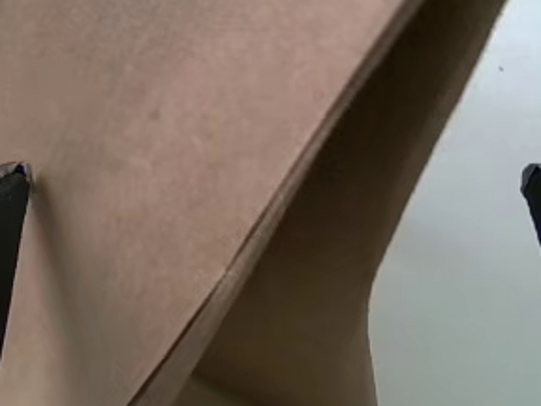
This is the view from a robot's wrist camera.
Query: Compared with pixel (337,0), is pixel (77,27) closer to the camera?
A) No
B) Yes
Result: A
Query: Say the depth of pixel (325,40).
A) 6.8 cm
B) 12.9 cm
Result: A
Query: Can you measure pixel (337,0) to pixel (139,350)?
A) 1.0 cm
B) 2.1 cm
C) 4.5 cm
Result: C
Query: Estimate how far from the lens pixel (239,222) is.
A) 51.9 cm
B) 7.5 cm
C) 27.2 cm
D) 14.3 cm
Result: B
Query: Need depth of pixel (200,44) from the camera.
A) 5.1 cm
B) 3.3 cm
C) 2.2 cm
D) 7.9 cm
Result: D
